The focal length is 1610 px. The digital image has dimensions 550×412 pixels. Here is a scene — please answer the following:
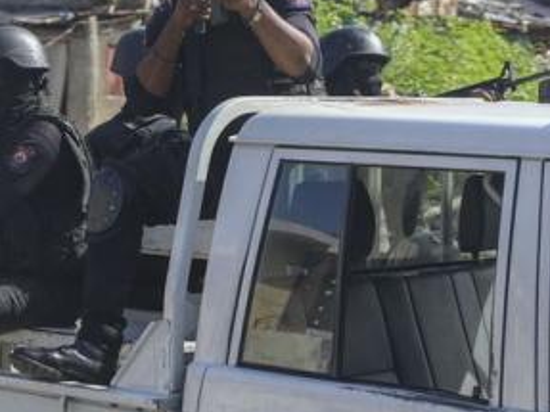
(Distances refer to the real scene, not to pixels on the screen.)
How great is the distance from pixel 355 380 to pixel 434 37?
13.2 m

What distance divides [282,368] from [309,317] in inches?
5.5

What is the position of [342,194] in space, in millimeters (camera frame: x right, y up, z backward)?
(163, 28, -3901)

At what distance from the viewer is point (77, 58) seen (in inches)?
946

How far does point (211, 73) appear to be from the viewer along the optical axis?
5151 millimetres

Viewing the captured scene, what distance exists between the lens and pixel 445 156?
3.72m

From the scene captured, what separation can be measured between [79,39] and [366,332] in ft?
66.9

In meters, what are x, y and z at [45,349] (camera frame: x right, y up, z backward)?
(-0.64, -0.40, -4.46)

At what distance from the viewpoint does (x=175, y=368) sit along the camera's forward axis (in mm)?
4052

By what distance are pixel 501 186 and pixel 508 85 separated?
102 inches

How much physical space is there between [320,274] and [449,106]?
606mm

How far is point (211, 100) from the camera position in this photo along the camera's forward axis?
514 cm

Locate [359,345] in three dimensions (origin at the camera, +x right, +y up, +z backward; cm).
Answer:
(20, -34, -390)

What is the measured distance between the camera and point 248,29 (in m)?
5.11

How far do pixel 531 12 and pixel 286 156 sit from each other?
1130 inches

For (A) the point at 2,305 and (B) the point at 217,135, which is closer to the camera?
(B) the point at 217,135

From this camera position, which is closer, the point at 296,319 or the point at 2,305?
the point at 296,319

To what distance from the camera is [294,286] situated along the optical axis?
395cm

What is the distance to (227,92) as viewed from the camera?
514cm

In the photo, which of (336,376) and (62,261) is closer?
(336,376)

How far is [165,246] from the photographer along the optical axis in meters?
4.80
